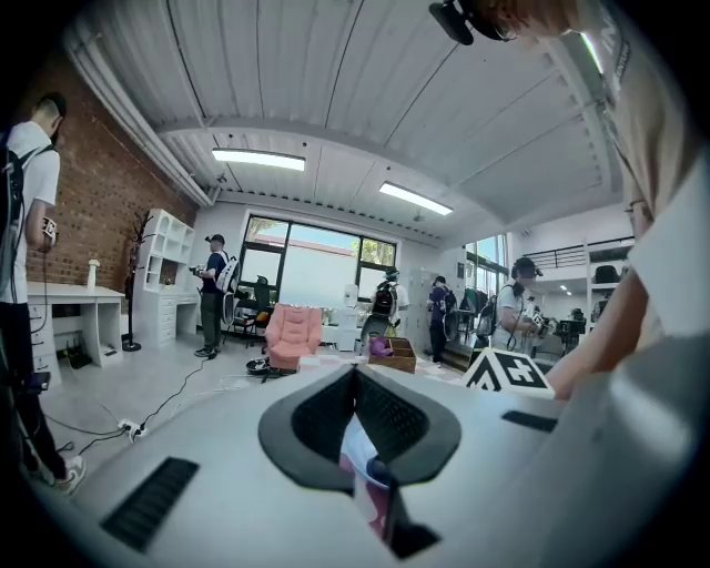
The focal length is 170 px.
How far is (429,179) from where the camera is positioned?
1.87m

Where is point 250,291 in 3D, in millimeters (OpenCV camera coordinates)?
(-2237, 175, 3259)

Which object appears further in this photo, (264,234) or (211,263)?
(264,234)

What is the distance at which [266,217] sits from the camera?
11.115 ft

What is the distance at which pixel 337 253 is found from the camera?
3886 millimetres

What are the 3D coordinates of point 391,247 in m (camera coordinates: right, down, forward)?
(0.960, -0.925, 4.284)

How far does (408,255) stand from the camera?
13.421ft

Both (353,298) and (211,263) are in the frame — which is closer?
(211,263)

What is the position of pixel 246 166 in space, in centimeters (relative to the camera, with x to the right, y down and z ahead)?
(-175.5, -190.0, 213.0)

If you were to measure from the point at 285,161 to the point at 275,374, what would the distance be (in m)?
2.56

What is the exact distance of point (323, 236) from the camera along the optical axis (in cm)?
380.4

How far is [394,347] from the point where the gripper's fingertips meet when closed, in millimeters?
678

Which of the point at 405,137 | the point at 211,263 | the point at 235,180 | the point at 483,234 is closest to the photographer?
the point at 405,137

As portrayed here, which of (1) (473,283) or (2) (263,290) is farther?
(1) (473,283)

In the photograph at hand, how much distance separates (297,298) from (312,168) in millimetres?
2563

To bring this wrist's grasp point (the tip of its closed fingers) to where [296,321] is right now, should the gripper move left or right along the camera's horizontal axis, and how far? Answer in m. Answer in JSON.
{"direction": "left", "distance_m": 0.790}

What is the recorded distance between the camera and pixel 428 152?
1664 millimetres

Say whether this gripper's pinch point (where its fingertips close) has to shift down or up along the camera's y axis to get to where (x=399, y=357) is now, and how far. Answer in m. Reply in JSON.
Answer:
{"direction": "down", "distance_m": 0.241}

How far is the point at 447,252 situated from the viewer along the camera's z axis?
4465 millimetres

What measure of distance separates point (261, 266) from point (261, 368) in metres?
2.33

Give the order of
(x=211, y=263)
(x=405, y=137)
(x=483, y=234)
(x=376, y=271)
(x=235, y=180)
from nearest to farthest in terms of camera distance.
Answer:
(x=405, y=137), (x=211, y=263), (x=235, y=180), (x=483, y=234), (x=376, y=271)

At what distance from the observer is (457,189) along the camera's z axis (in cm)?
200.8

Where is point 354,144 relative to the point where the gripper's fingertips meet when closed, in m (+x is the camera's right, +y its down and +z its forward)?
(-0.008, -1.627, 1.474)

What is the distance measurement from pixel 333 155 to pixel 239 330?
11.330ft

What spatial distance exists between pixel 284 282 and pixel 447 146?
143.51 inches

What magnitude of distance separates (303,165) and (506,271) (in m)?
7.12

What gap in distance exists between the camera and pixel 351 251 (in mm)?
3987
